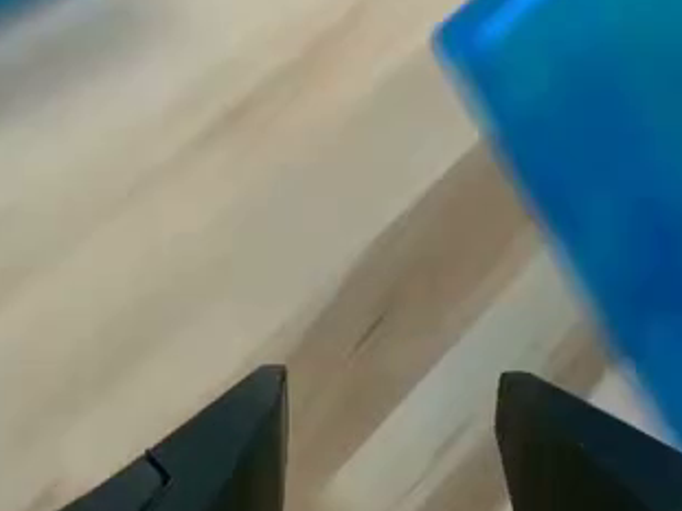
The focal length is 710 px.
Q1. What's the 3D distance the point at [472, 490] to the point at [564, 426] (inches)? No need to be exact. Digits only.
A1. 6

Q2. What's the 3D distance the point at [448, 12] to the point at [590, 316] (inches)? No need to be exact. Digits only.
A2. 5

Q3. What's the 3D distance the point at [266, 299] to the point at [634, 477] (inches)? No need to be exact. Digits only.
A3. 7

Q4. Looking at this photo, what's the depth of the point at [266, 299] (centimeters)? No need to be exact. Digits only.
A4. 23

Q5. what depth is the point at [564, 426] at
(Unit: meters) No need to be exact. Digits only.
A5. 0.08

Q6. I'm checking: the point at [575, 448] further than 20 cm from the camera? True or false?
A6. false

